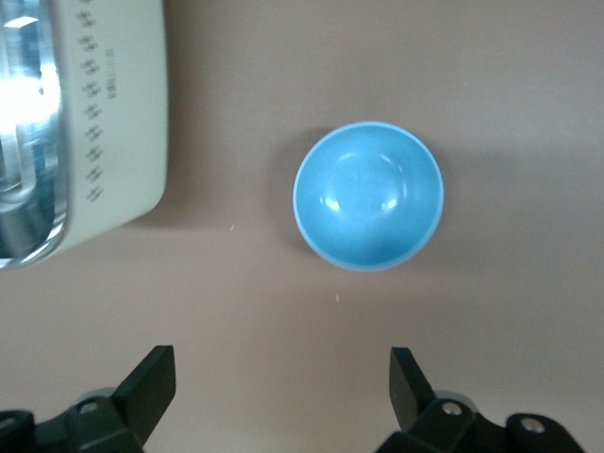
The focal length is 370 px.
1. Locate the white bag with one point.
I don't see a white bag.
